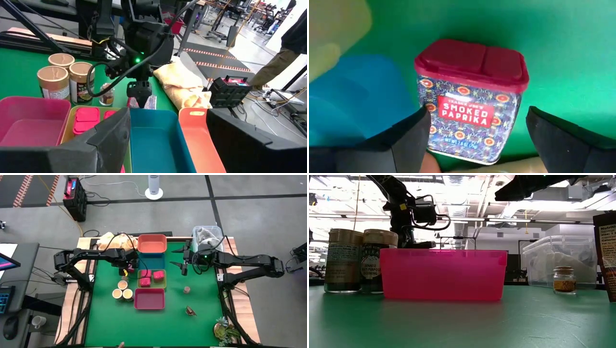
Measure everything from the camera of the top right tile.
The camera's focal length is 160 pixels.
| TCP lateral offset to the smoked paprika tin @ x=470, y=101 (cm; positive means right) | -0.6 |
| camera range to the smoked paprika tin @ x=470, y=101 (cm) | 9.6 |
